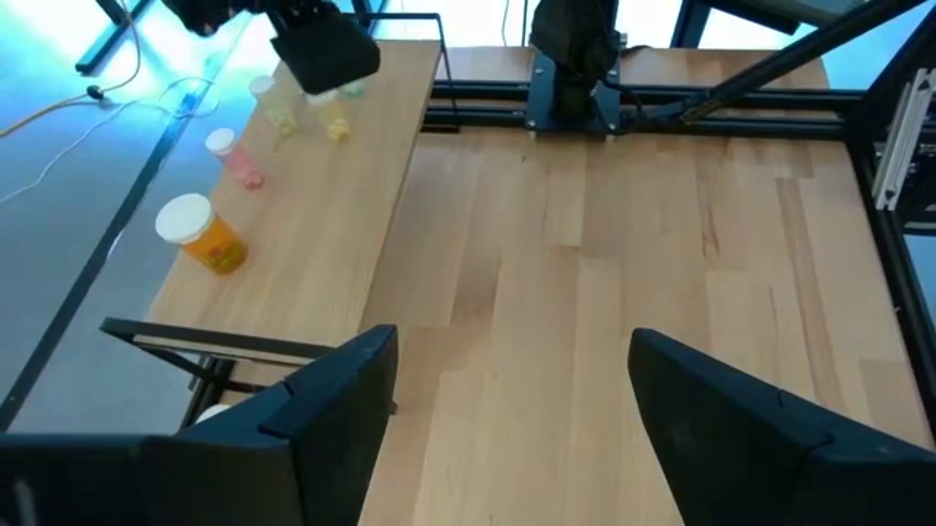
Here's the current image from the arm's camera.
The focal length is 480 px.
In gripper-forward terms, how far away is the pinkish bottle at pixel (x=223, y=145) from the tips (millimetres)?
around 346 mm
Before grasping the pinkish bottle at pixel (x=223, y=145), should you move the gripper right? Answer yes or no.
no
